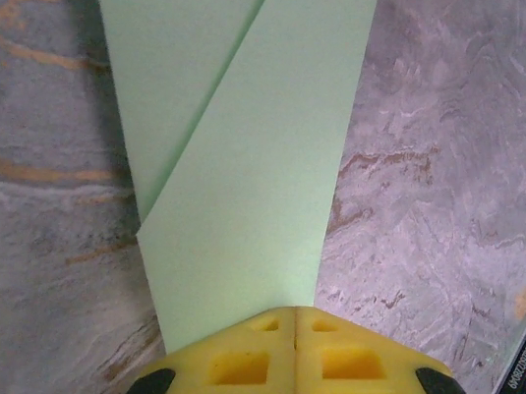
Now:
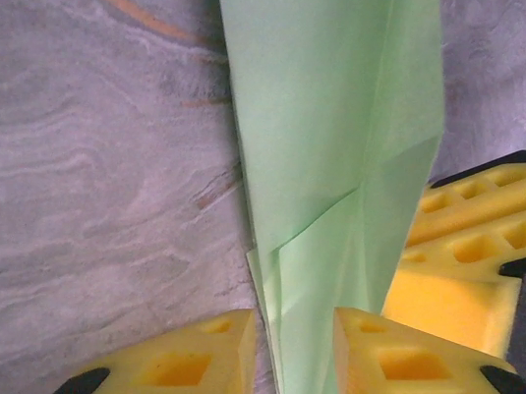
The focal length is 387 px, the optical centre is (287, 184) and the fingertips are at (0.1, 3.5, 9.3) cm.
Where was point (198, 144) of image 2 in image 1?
[98, 304]
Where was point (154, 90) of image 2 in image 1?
[23, 254]
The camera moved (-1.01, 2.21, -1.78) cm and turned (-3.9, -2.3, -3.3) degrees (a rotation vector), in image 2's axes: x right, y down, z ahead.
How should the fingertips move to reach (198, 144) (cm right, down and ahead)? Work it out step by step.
Same point in image 1: (98, 304)
Lens distortion: small
With the camera's turn undone = (98, 304) rotated by (3.9, 2.3, 3.3) degrees = (114, 264)
Disparity in y = 264 - 144 = 120 px
Pixels from centre = 264 - 184 = 80 px
Depth = (focal length * move down - pixels from centre * move ahead) / disparity = (387 * 2.21 - 80 * (-1.78)) / 120 = (855.27 - (-142.4)) / 120 = 997.67 / 120 = 8.3 cm
Right of the camera = (x - centre x) * depth / focal length = (198 - 287) * 8.3 / 387 = -1.9 cm
Down from the camera = (y - centre y) * depth / focal length = (144 - 184) * 8.3 / 387 = -0.9 cm
Offset = (right, down, depth) - fingertips = (-1.9, -0.9, 8.3) - (0.1, 3.5, 9.3) = (-2.0, -4.4, -1.0) cm
Between the fingers? no
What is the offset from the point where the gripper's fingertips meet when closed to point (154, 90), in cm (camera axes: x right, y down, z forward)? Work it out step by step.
Same point in image 1: (23, 254)
Lens distortion: small
With the camera's turn undone = (23, 254) rotated by (3.9, 2.3, 3.3) degrees = (45, 211)
Disparity in y = 211 - 90 = 121 px
Pixels from centre = 211 - 184 = 27 px
Depth = (focal length * move down - pixels from centre * move ahead) / disparity = (387 * 2.21 - 27 * (-1.78)) / 121 = (855.27 - (-48.06)) / 121 = 903.33 / 121 = 7.5 cm
Right of the camera = (x - centre x) * depth / focal length = (154 - 287) * 7.5 / 387 = -2.6 cm
Down from the camera = (y - centre y) * depth / focal length = (90 - 184) * 7.5 / 387 = -1.8 cm
Offset = (right, down, depth) - fingertips = (-2.6, -1.8, 7.5) - (0.1, 3.5, 9.3) = (-2.7, -5.3, -1.8) cm
Between the fingers? no
